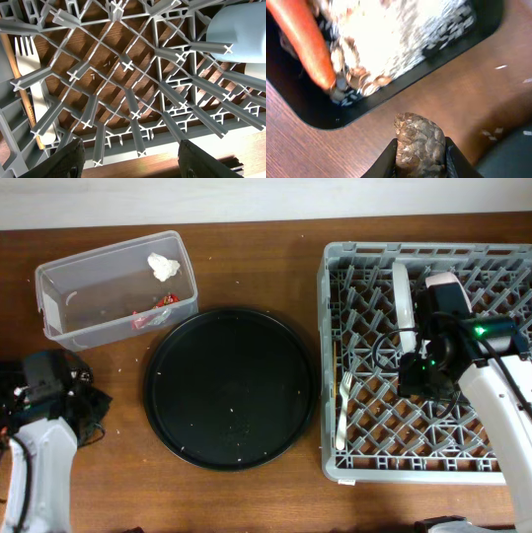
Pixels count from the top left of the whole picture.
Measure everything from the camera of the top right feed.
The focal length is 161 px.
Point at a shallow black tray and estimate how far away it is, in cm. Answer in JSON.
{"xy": [388, 91], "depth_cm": 16.2}
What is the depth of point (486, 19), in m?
0.173
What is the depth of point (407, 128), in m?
0.085
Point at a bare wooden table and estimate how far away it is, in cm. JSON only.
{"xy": [463, 94], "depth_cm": 18.4}
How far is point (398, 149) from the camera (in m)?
0.078
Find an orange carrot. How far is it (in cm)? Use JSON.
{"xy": [307, 44], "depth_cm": 13.4}
